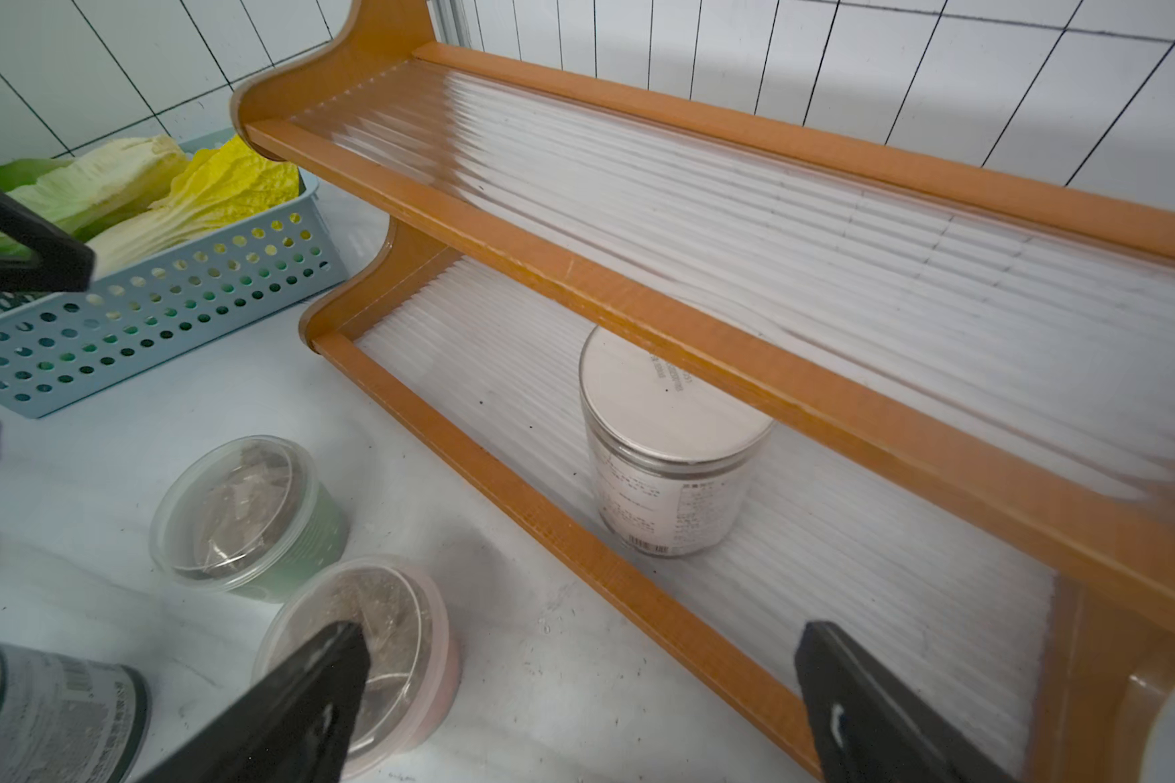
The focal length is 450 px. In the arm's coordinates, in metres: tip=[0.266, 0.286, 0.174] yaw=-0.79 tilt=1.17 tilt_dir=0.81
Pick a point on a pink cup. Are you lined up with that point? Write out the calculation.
Pink cup: pixel (404, 628)
Where the gripper would land, going straight down: (608, 735)
Error right in the picture ≈ -0.087 m
Error up in the picture ≈ 0.030 m
Picture right, in the arm's axes = (cos(yaw), sin(yaw)) = (cos(-0.79), sin(-0.79)) = (0.704, -0.710)
Picture up, in the arm's axes = (-sin(yaw), cos(yaw)) = (0.710, 0.704)
Move = error right * picture right + error up * picture up = -0.087 * (0.704, -0.710) + 0.030 * (0.710, 0.704) = (-0.040, 0.083) m
Goal = tip + move = (0.266, 0.286) + (-0.040, 0.083) = (0.226, 0.369) m
Distance to move = sqrt((-0.040)^2 + 0.083^2) = 0.092 m
Lined up (within 0.02 m)? 0.092 >= 0.02, so no
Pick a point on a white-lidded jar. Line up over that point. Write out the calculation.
White-lidded jar: pixel (666, 460)
Where the gripper would land, going straight down: (608, 735)
Error right in the picture ≈ 0.028 m
Error up in the picture ≈ 0.072 m
Picture right, in the arm's axes = (cos(yaw), sin(yaw)) = (cos(-0.79), sin(-0.79)) = (0.704, -0.710)
Picture up, in the arm's axes = (-sin(yaw), cos(yaw)) = (0.710, 0.704)
Move = error right * picture right + error up * picture up = 0.028 * (0.704, -0.710) + 0.072 * (0.710, 0.704) = (0.071, 0.031) m
Goal = tip + move = (0.266, 0.286) + (0.071, 0.031) = (0.337, 0.317) m
Distance to move = sqrt(0.071^2 + 0.031^2) = 0.077 m
Already lined up (within 0.02 m)? 0.077 >= 0.02, so no
